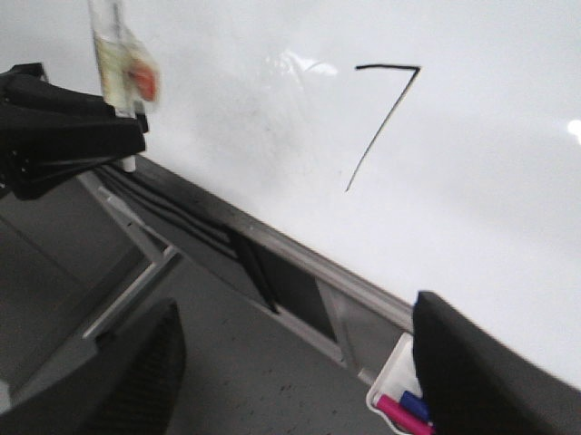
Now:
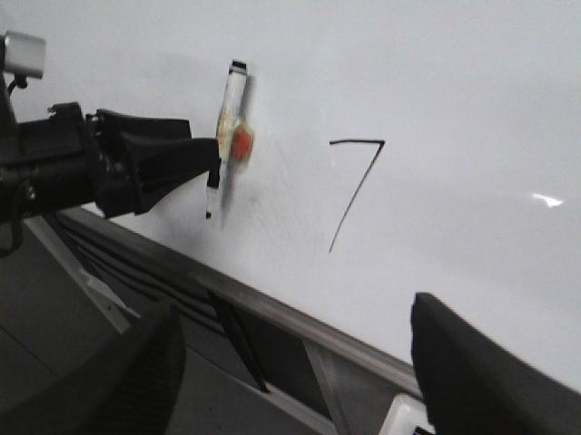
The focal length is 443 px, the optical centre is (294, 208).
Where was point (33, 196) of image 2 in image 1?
moved
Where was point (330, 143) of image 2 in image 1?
[357, 68]
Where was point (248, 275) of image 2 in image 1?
[259, 209]
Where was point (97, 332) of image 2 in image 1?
[118, 246]
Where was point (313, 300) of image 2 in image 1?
[326, 239]
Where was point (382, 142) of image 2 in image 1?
[418, 69]
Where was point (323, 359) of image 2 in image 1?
[333, 292]
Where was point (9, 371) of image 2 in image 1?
[34, 278]
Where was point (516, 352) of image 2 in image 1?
[538, 310]
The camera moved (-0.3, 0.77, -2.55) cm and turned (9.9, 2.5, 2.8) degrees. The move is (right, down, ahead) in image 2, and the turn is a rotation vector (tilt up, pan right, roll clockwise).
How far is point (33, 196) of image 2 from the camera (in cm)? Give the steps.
Same point in image 1: it moved, so can't triangulate
Depth ≈ 28.2 cm
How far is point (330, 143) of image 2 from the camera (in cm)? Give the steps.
Same point in image 1: (357, 68)
Lens distortion: small
Corrected for the turn = (357, 68) rotated by (-9.9, -2.5, -2.8) degrees = (331, 147)
Parallax in y = 147 − 143 = 4 px, too small to triangulate
Depth ≈ 35.0 cm
